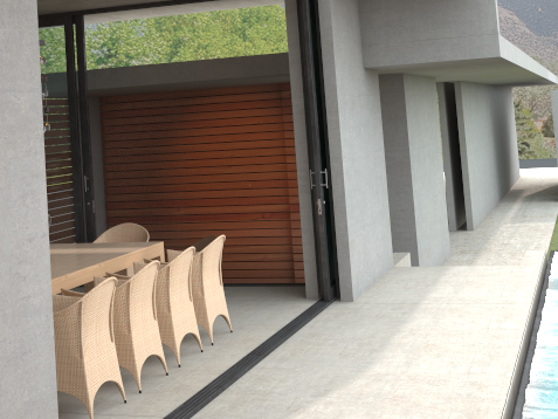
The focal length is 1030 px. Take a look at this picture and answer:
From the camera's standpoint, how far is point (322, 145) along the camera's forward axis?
1065 cm

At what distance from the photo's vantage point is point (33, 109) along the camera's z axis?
456cm

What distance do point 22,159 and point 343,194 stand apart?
6296 millimetres

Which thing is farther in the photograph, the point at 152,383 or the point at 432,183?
the point at 432,183

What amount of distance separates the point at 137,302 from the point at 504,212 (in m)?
18.4

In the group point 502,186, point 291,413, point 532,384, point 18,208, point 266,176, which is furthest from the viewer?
point 502,186

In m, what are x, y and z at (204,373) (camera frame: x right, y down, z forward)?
(-0.56, 1.18, 7.84)

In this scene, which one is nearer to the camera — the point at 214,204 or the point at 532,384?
the point at 532,384

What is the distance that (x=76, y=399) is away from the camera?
7.29 metres

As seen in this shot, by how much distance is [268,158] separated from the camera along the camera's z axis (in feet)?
50.5

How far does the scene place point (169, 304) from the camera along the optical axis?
8.08 metres

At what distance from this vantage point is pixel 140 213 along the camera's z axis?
1603 centimetres

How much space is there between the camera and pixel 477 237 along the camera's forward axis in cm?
2027

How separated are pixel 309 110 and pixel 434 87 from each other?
23.9ft

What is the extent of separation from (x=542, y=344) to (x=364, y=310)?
2073 mm

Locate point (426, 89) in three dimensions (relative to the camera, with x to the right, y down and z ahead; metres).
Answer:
(2.31, -1.88, 16.42)

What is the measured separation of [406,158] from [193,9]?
3733mm

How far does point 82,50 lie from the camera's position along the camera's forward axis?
12052 millimetres

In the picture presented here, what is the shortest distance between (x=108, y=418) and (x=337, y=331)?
291cm

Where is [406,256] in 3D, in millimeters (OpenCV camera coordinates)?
(1609, 573, 13675)

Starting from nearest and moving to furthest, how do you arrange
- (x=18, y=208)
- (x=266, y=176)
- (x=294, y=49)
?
(x=18, y=208), (x=294, y=49), (x=266, y=176)

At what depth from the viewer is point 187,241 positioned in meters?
15.9

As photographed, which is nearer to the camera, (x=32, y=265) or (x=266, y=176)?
(x=32, y=265)
